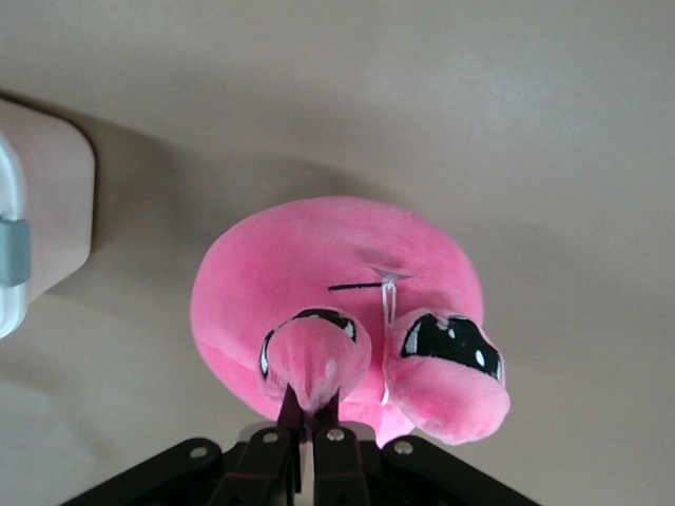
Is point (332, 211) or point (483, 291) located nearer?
point (332, 211)

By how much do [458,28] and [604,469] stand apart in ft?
1.891

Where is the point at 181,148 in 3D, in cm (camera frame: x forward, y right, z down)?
(46.2, -18.0, -12.1)

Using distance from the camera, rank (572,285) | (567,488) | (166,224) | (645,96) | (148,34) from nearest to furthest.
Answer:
(645,96) → (148,34) → (572,285) → (166,224) → (567,488)

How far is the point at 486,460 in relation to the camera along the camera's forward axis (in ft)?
1.841

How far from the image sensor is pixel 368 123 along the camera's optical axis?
424 millimetres

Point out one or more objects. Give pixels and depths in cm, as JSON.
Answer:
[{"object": "toy", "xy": [339, 265], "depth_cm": 21.3}, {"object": "grey clip", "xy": [14, 251], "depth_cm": 36.4}]

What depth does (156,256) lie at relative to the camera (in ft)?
1.699

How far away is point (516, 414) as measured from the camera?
0.527 m

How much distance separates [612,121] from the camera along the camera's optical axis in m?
0.392

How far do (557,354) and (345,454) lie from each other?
18.38 inches

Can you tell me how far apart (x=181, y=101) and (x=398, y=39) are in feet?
0.781

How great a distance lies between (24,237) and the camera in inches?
14.52

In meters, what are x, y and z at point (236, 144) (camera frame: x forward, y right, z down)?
(0.452, -0.115, -0.122)

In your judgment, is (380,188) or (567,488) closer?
(380,188)

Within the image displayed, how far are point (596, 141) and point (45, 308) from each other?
2.356 feet

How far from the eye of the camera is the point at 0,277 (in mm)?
365

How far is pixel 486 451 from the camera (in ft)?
1.823
